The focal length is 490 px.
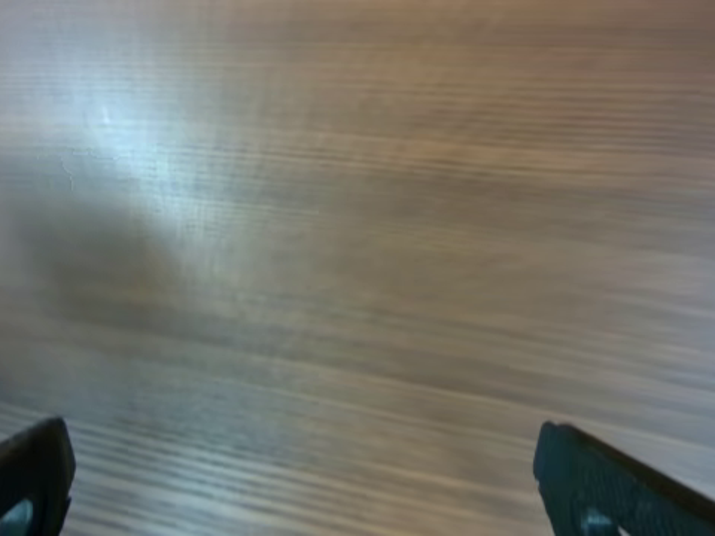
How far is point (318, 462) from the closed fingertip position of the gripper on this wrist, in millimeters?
113

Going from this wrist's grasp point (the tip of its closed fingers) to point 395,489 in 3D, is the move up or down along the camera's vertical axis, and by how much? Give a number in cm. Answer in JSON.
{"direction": "down", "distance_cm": 5.3}

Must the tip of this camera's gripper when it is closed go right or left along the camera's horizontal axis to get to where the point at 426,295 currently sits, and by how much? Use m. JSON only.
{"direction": "right", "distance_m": 0.035}

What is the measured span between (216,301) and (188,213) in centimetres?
4.0

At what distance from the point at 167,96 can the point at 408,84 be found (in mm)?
103

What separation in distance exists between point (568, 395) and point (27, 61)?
27.4cm

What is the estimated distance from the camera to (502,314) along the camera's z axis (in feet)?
0.609

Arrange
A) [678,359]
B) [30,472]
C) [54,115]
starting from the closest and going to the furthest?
[30,472], [678,359], [54,115]

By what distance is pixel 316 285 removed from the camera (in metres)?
0.195

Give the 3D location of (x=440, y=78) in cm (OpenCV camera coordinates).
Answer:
(3.1, -7.2, 18.6)

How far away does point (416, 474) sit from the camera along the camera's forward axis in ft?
0.630

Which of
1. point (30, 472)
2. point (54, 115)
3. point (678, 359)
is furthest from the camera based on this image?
point (54, 115)

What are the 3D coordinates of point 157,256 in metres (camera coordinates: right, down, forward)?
(-0.088, -0.005, 0.205)

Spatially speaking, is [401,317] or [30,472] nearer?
[30,472]

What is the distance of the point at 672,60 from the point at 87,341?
0.258m

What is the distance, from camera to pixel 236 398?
0.202m

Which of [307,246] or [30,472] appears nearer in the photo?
[30,472]

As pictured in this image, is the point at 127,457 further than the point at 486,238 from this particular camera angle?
Yes

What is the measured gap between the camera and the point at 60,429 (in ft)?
0.282

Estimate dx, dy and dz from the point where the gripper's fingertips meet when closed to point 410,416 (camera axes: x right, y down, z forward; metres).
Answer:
(0.029, 0.024, 0.097)

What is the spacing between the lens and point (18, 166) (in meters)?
0.214

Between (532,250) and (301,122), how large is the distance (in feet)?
0.334

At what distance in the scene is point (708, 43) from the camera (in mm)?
173

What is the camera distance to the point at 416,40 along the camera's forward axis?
18.7cm

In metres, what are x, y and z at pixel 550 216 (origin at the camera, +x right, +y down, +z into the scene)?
(0.070, -0.019, 0.182)

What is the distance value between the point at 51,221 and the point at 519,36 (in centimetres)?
21.3

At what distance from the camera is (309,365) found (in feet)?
0.647
